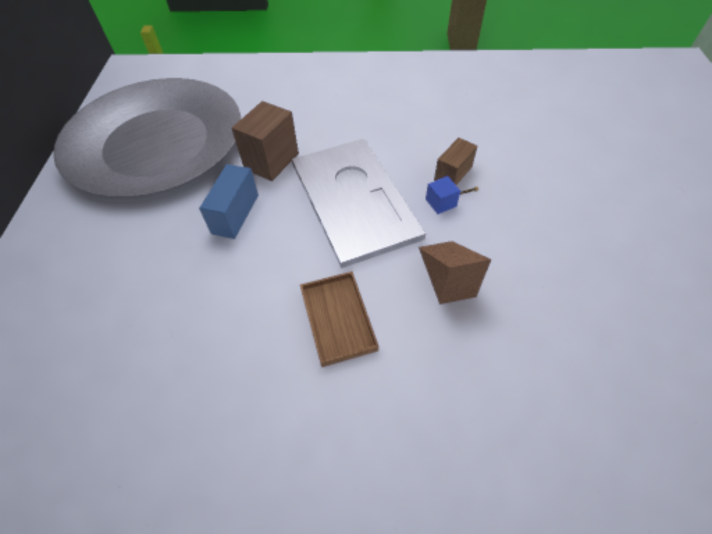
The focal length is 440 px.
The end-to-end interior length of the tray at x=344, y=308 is 9 cm.
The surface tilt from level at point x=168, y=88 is 22°.
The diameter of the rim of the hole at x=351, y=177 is 4 cm.
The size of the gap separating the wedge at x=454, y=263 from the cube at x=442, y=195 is 4 cm.
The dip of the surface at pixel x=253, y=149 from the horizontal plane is 90°.
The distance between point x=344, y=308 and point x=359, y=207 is 13 cm.
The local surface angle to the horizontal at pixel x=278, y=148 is 90°.
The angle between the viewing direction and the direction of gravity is 35°.
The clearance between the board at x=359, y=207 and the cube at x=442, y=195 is 3 cm.
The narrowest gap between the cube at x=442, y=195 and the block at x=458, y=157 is 1 cm.
